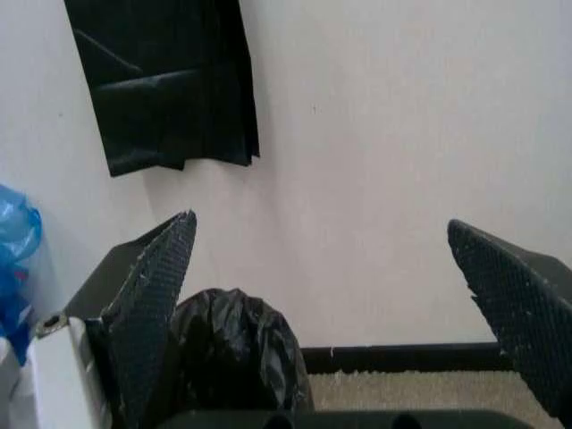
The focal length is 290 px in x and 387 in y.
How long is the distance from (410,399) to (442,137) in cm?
39.7

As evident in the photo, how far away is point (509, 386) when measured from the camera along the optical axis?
0.574 meters

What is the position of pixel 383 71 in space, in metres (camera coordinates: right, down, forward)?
(0.168, -0.177, 0.472)

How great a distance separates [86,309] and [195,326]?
0.350 m

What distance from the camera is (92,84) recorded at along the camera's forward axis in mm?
467

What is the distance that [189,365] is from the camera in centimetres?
40.4

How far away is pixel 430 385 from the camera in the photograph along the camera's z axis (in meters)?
0.602

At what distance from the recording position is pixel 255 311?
38.8cm

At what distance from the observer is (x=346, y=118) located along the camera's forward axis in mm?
502

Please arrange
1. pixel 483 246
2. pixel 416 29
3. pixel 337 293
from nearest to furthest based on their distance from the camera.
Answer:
pixel 483 246 < pixel 416 29 < pixel 337 293

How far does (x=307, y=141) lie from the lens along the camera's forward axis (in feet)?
1.717

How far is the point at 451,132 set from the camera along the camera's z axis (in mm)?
485

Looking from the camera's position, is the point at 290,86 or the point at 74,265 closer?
the point at 290,86

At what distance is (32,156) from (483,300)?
0.793 metres

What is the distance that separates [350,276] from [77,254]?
62.3cm

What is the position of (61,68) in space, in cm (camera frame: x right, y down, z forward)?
(-41.5, -20.7, 54.1)

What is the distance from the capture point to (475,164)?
49.5 cm

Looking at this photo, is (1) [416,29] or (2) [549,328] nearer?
(2) [549,328]

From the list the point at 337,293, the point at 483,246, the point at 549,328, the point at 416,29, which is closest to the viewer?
the point at 549,328

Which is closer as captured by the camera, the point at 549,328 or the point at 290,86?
the point at 549,328

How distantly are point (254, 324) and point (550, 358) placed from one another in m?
0.334

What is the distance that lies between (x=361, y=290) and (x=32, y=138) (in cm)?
72.0

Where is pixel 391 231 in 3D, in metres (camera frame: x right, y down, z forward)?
(0.210, 0.024, 0.553)
